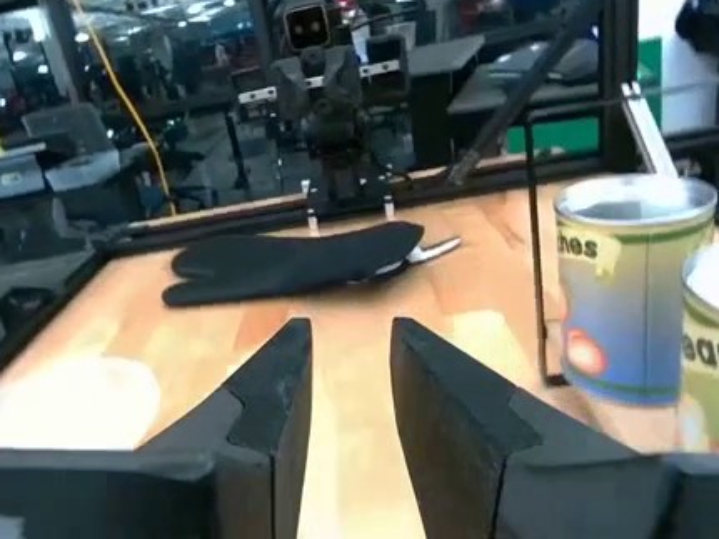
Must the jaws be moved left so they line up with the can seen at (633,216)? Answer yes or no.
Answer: No.
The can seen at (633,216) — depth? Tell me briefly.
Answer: I'd say 254 mm.
